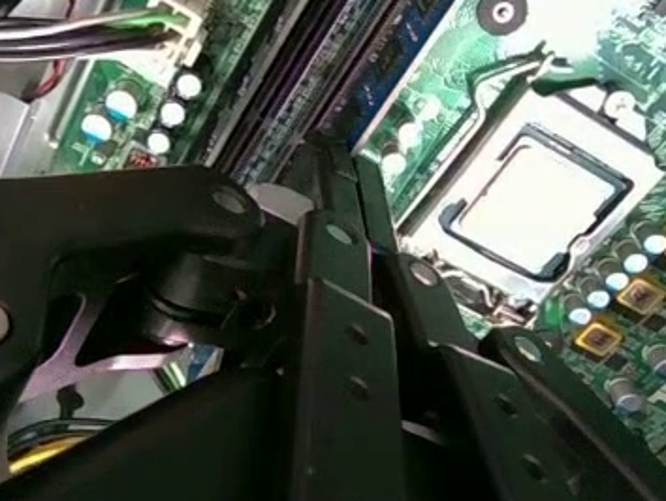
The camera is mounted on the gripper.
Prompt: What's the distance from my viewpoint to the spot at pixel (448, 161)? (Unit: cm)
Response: Depth: 19.9 centimeters.

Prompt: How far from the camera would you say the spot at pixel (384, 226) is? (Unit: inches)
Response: It's roughly 5.7 inches from the lens.

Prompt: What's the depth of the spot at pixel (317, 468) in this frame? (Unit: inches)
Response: 2.8 inches from the camera.

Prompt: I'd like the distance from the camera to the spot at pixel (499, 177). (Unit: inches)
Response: Close to 7.8 inches.

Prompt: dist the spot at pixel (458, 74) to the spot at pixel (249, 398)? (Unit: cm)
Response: That's roughly 12.7 centimeters.

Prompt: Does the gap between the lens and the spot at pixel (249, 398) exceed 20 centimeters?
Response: no

